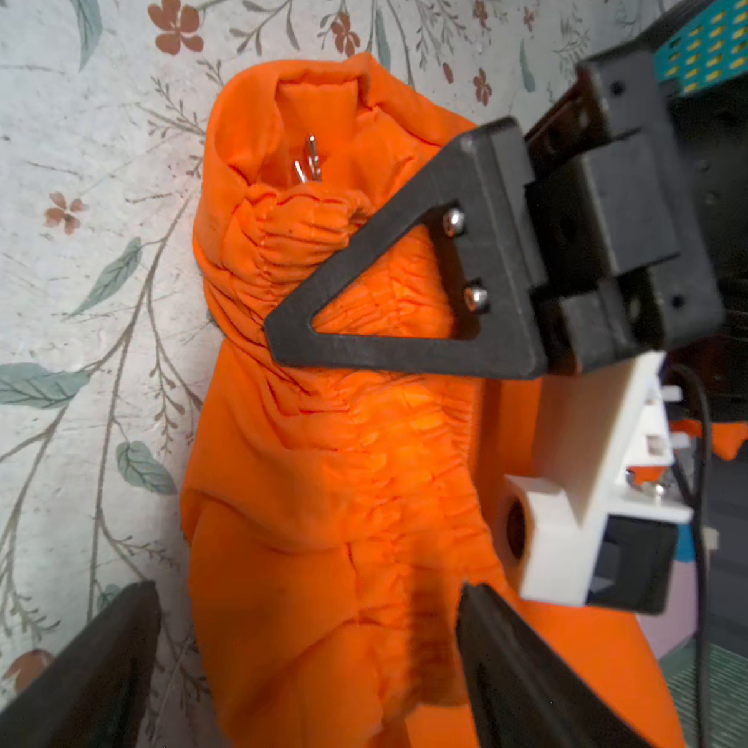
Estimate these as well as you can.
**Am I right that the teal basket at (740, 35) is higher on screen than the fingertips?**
yes

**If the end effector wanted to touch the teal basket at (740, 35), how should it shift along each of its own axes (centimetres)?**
right: 29.7cm; up: 15.1cm; forward: 30.0cm

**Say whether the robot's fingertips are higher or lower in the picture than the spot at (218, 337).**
lower

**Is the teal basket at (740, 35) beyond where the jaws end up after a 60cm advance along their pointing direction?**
no

